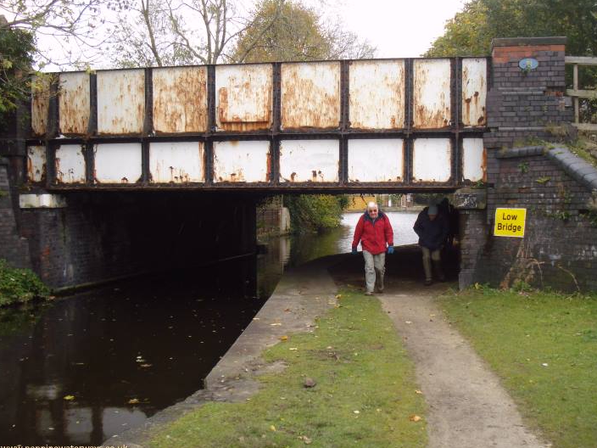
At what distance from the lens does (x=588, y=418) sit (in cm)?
440

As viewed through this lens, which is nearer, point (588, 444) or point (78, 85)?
point (588, 444)

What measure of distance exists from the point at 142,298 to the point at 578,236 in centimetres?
955

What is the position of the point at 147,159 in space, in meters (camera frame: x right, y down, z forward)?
(-3.24, -1.38, 12.36)

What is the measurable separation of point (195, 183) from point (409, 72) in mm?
4926

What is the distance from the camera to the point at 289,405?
4906 mm

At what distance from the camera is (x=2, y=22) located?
39.7ft

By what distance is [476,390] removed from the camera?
527 centimetres

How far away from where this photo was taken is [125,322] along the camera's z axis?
11.0 metres

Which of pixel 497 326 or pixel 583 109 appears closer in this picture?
pixel 497 326

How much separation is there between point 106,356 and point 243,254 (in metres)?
15.5

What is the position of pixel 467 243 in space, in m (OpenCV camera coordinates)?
(3.07, 0.36, 10.40)

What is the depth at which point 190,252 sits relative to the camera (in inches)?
792

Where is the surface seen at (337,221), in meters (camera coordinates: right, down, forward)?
(3.06, -0.23, 44.62)

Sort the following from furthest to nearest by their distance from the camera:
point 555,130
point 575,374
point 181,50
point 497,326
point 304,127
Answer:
point 181,50 → point 304,127 → point 555,130 → point 497,326 → point 575,374

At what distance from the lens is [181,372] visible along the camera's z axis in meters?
7.68

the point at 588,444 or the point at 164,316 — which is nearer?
the point at 588,444

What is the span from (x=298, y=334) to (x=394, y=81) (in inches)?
234

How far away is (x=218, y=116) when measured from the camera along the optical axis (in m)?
11.9

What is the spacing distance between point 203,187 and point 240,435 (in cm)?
830

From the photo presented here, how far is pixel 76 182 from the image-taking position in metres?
13.0

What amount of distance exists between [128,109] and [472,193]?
7378mm

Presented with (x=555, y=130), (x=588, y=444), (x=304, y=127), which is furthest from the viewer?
(x=304, y=127)
